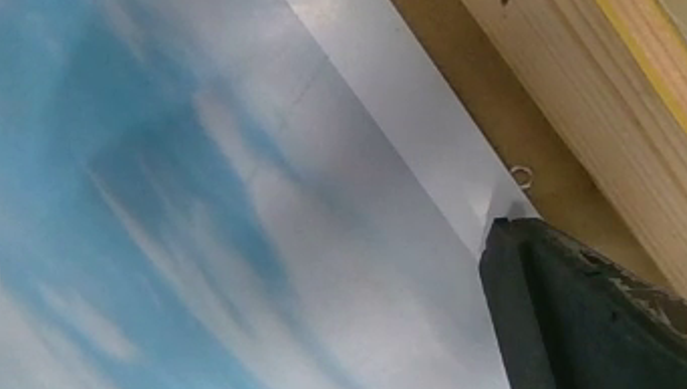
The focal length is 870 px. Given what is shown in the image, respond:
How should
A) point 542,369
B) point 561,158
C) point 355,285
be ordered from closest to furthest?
point 542,369 → point 561,158 → point 355,285

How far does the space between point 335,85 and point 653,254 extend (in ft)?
0.203

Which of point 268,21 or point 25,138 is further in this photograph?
point 25,138

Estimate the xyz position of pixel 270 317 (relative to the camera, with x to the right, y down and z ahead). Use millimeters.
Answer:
(-16, 25, 185)

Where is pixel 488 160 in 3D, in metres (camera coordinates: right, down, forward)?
(0.026, -0.006, 0.157)

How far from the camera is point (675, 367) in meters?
0.090

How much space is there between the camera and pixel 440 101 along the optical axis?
153 millimetres

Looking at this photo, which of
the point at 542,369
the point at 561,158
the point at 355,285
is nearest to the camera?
the point at 542,369

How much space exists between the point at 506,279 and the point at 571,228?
1.7cm

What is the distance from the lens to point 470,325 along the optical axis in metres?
0.177

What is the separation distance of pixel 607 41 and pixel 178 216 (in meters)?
0.090

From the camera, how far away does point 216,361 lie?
0.194 meters

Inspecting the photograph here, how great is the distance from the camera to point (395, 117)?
156 mm

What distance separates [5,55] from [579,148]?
10.8cm

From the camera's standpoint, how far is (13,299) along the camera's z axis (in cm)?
19.6

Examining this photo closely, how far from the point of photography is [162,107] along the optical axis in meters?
0.163

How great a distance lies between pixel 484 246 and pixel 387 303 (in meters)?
0.024

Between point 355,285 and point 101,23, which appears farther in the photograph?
point 355,285

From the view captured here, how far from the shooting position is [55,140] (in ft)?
0.562

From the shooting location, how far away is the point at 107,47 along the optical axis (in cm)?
15.9

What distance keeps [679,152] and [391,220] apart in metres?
0.053

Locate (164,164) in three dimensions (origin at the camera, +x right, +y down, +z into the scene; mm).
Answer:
(-36, -6, 170)

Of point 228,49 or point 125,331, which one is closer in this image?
point 228,49
